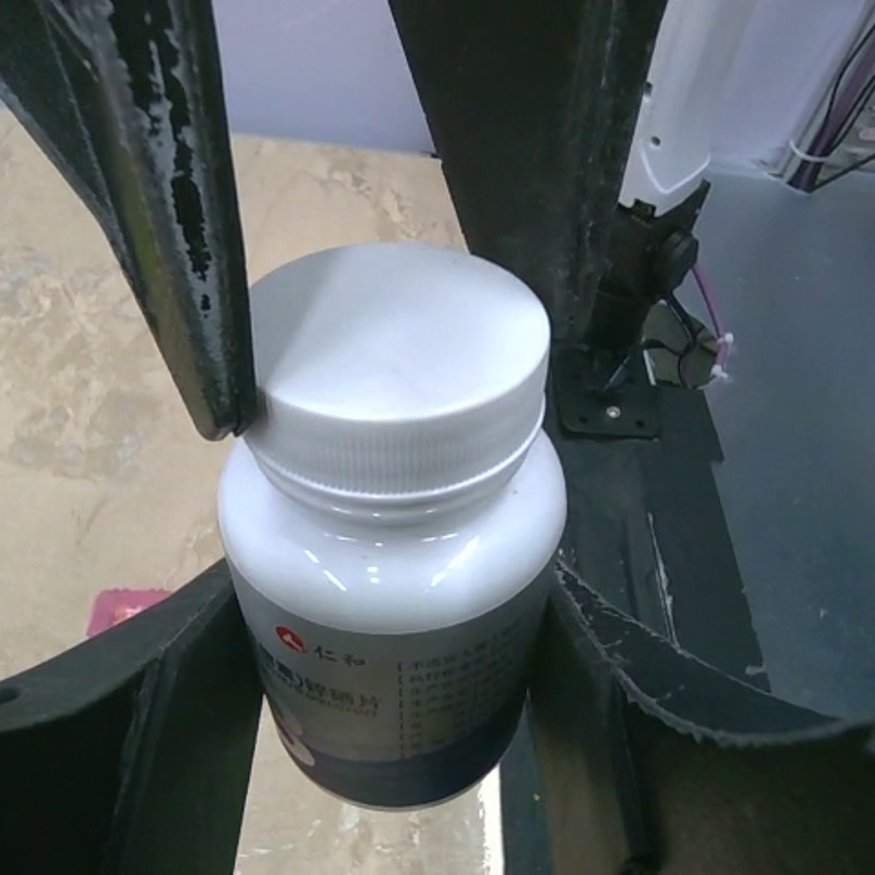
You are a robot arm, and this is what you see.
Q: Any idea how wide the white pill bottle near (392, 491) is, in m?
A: 0.046 meters
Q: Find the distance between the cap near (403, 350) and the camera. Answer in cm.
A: 8.0 centimeters
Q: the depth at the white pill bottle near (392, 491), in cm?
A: 7.9 centimeters
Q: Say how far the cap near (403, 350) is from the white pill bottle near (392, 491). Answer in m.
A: 0.016 meters
